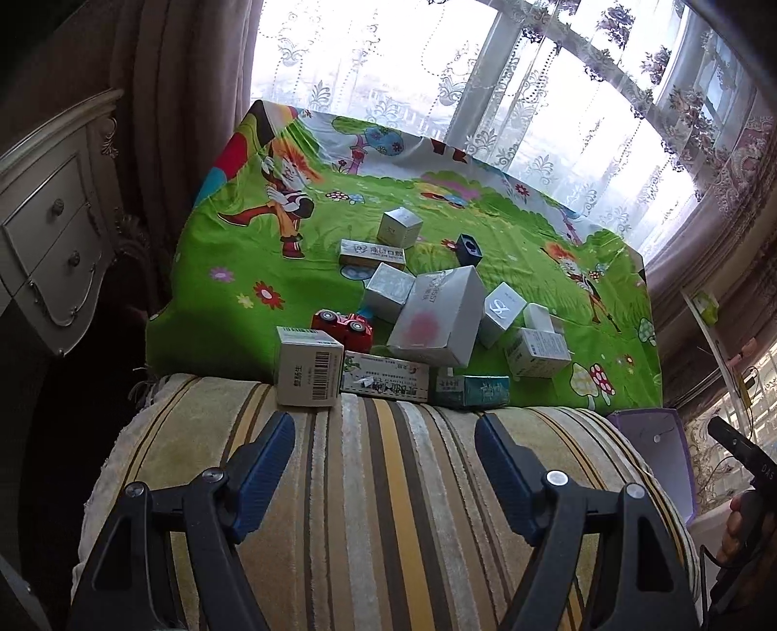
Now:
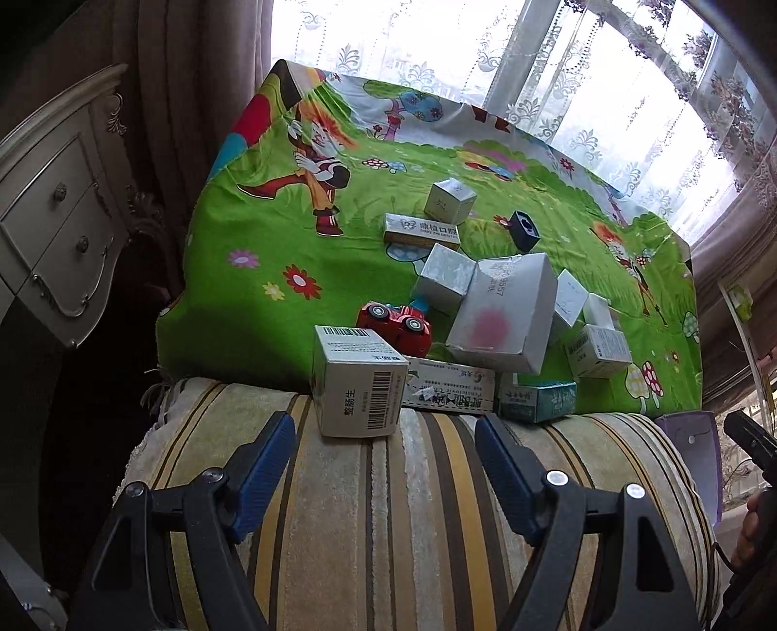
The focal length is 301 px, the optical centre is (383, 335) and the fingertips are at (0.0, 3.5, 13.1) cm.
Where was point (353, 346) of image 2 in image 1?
[303, 337]
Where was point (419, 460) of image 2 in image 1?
[354, 427]
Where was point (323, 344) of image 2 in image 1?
[281, 336]
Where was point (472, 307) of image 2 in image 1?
[409, 313]
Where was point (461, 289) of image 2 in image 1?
[401, 300]
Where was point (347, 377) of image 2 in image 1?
[296, 355]
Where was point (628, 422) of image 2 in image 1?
[572, 415]
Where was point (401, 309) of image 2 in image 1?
[348, 316]
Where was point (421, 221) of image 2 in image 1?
[372, 245]
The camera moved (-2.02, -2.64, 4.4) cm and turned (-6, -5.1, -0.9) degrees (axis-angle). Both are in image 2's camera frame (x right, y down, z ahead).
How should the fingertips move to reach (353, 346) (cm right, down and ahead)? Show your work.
Same point in image 1: (303, 337)
Lens distortion: small
With the camera's turn undone = (303, 337) rotated by (6, 5.1, 0.9) degrees = (331, 305)
Shift in y = 305 - 346 = -41 px
Pixels from centre = 305 - 335 = -30 px
Depth = (focal length * move down - pixels from centre * move ahead) / shift = (301 * (-2.64) - (-30) * 4.4) / (-41) = (-794.64 - (-132)) / (-41) = -662.64 / (-41) = 16.2 cm
Right of the camera = (x - centre x) * depth / focal length = (353 - 383) * 16.2 / 301 = -1.6 cm
Down from the camera = (y - centre y) * depth / focal length = (346 - 335) * 16.2 / 301 = 0.6 cm
From the fingertips = (right, down, depth) - fingertips = (-1.6, 0.6, 16.2) - (0.0, 3.5, 13.1) = (-1.6, -2.9, 3.1) cm
Is that point where the fingertips would close? no
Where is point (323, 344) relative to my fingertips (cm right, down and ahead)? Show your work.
Same point in image 1: (281, 336)
Lens distortion: small
With the camera's turn undone = (281, 336) rotated by (6, 5.1, 0.9) degrees = (310, 303)
Shift in y = 303 - 344 = -41 px
Pixels from centre = 303 - 335 = -32 px
Depth = (focal length * move down - pixels from centre * move ahead) / shift = (301 * (-2.64) - (-32) * 4.4) / (-41) = (-794.64 - (-140.8)) / (-41) = -653.84 / (-41) = 15.9 cm
Right of the camera = (x - centre x) * depth / focal length = (323 - 383) * 15.9 / 301 = -3.2 cm
Down from the camera = (y - centre y) * depth / focal length = (344 - 335) * 15.9 / 301 = 0.5 cm
From the fingertips = (right, down, depth) - fingertips = (-3.2, 0.5, 15.9) - (0.0, 3.5, 13.1) = (-3.2, -3.0, 2.8) cm
Is that point where the fingertips would close? no
